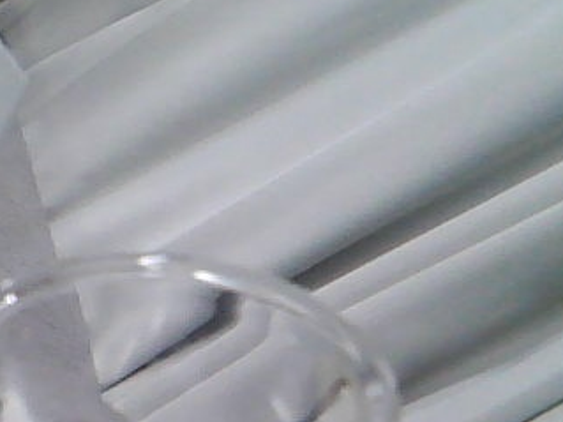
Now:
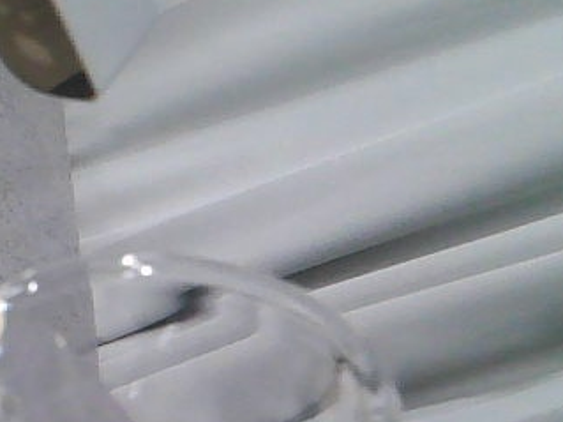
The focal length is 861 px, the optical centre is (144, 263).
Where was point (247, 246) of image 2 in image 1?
[232, 265]
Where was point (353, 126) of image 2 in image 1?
[314, 129]
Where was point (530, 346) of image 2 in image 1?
[525, 314]
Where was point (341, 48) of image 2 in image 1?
[289, 56]
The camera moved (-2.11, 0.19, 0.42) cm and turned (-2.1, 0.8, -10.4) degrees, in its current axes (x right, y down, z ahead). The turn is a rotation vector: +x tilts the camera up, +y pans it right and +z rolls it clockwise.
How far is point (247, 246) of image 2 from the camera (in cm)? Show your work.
Same point in image 1: (232, 265)
Lens distortion: small
Corrected for the turn = (232, 265) rotated by (2.1, -0.8, 10.4) degrees = (221, 248)
Shift in x = 221 - 247 = -26 px
Pixels from centre = 221 - 144 = 77 px
Depth = (focal length * move right - pixels from centre * move ahead) / shift = (861 * (-2.11) - 77 * 0.42) / (-26) = (-1816.71 - 32.34) / (-26) = -1849.05 / (-26) = 71.1 cm
